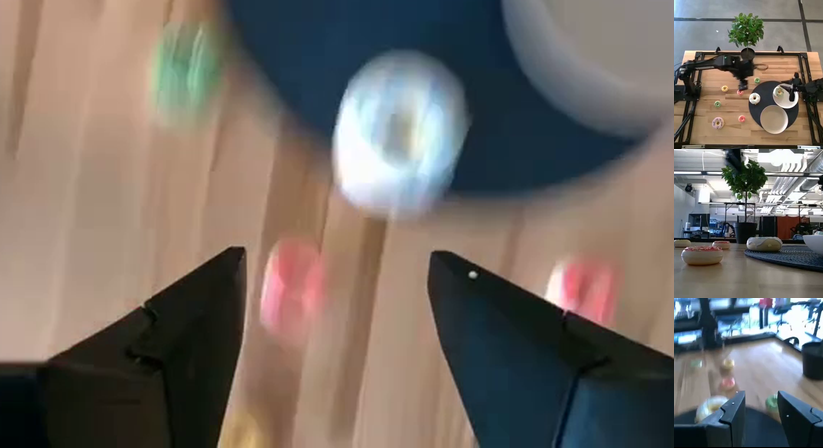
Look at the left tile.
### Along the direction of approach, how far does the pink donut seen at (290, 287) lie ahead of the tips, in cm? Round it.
It's 20 cm.

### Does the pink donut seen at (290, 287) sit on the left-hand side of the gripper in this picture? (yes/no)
yes

